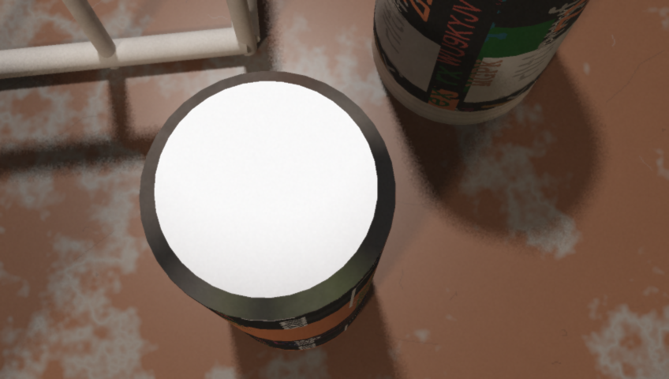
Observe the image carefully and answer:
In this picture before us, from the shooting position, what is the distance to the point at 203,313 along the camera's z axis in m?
0.290

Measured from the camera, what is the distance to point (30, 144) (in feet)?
1.000

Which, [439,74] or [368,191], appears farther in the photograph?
[439,74]

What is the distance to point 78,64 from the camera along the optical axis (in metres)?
0.302

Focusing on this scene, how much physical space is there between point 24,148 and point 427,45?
158 millimetres

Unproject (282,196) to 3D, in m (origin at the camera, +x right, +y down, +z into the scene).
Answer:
(-0.011, 0.001, 0.162)

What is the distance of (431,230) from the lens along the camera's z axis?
29.7cm

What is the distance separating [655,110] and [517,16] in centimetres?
11.8

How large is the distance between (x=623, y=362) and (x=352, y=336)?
97 mm

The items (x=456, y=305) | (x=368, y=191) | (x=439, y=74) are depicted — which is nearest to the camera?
(x=368, y=191)

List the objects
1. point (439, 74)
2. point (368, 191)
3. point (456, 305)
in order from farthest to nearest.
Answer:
point (456, 305), point (439, 74), point (368, 191)

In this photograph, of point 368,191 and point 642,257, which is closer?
point 368,191

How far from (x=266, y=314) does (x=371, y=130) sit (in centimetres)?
4.4

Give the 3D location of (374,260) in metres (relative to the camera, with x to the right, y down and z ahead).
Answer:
(0.008, 0.014, 0.163)

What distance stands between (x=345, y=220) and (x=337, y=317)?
0.050 m

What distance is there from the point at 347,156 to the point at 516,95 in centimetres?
14.3

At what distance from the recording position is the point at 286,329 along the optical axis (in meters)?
0.187

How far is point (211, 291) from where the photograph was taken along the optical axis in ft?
0.521

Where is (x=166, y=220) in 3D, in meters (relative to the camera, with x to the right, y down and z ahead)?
(-0.034, 0.006, 0.161)

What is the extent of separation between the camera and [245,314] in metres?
0.160

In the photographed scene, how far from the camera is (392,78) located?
297 mm

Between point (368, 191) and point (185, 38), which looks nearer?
point (368, 191)

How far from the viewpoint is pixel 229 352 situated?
286 millimetres
